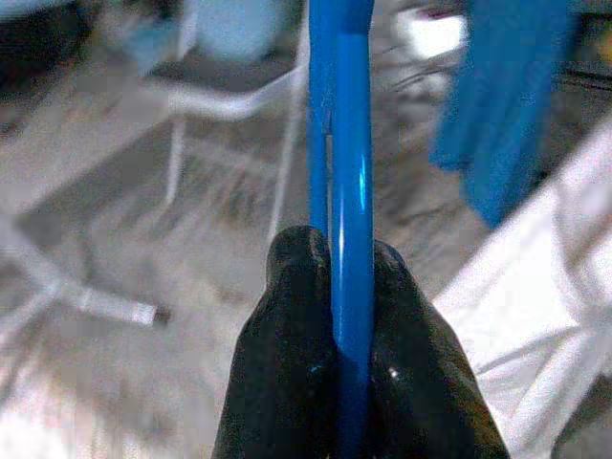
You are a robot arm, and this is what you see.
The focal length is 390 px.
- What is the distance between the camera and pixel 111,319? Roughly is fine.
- 94cm.
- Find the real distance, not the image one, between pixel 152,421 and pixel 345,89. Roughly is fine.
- 88cm.
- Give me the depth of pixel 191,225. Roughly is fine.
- 115cm.
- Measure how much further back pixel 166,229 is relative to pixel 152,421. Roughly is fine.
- 37cm.
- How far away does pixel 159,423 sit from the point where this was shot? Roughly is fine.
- 77cm.
